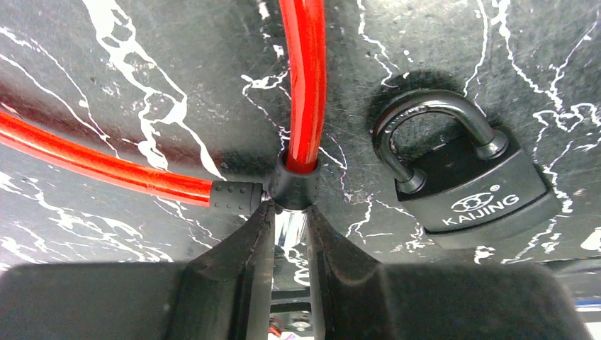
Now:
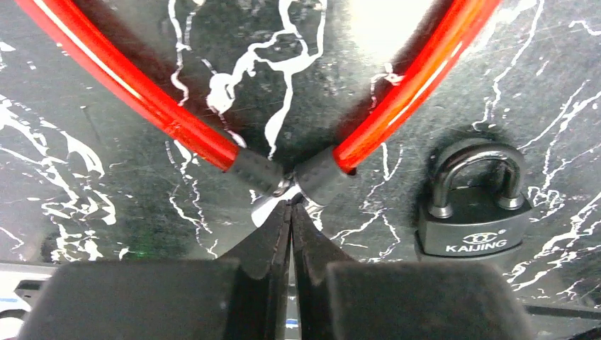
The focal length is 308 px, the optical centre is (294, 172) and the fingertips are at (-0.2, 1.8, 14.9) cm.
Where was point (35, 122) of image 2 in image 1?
[81, 215]
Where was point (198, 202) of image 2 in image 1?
[213, 235]
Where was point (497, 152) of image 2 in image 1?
[415, 106]
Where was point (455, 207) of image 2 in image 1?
[427, 176]
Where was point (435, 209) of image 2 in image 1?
[403, 185]
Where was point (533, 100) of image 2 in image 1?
[429, 27]
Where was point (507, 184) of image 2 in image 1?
[468, 131]
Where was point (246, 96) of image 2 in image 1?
[170, 150]
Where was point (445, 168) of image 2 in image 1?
[376, 141]
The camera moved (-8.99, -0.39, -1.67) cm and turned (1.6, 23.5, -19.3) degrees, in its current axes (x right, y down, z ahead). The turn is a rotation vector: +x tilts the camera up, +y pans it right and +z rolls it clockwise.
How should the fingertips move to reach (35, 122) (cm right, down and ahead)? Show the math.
Match in image 1: (81, 215)
Lens distortion: small
Without the rotation = (81, 215) rotated by (-1.6, -23.5, 19.3) degrees = (-207, 107)
Disparity in x = -207 - 35 = -242 px
Pixels from centre = -207 - 294 = -501 px
Depth = (focal length * move right - pixels from centre * move ahead) / disparity = (308 * (-8.99) - (-501) * (-1.67)) / (-242) = (-2768.92 - 836.67) / (-242) = -3605.59 / (-242) = 14.9 cm
Right of the camera: about -12.8 cm
Down from the camera: about -2.5 cm
From the fingertips = (right, down, depth) - fingertips = (-12.8, -2.5, 14.9) - (-0.2, 1.8, 14.9) = (-12.6, -4.3, 0.0) cm
Between the fingers? no
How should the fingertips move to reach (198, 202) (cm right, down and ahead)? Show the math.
Match in image 1: (213, 235)
Lens distortion: small
Without the rotation = (213, 235) rotated by (-1.6, -23.5, 19.3) degrees = (28, 198)
Disparity in x = 28 - 198 = -170 px
Pixels from centre = 28 - 294 = -266 px
Depth = (focal length * move right - pixels from centre * move ahead) / disparity = (308 * (-8.99) - (-266) * (-1.67)) / (-170) = (-2768.92 - 444.22) / (-170) = -3213.14 / (-170) = 18.9 cm
Right of the camera = (x - centre x) * depth / focal length = (198 - 294) * 18.9 / 308 = -5.9 cm
Down from the camera = (y - centre y) * depth / focal length = (202 - 172) * 18.9 / 308 = 1.8 cm
From the fingertips = (right, down, depth) - fingertips = (-5.9, 1.8, 18.9) - (-0.2, 1.8, 14.9) = (-5.7, 0.0, 4.0) cm
Between the fingers? no
